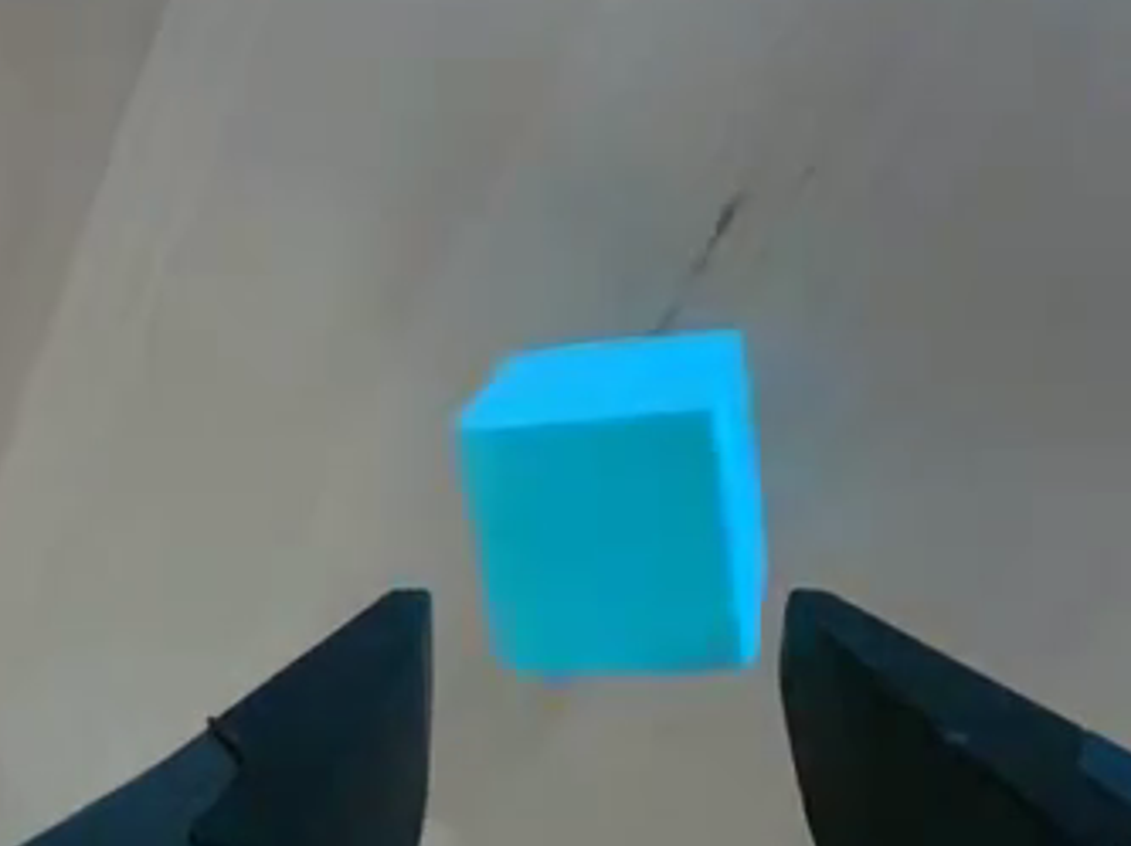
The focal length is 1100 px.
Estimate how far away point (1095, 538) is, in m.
0.136
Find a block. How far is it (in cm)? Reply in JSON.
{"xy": [606, 423], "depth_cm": 11.9}
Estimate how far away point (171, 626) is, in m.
0.180
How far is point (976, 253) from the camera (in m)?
0.128
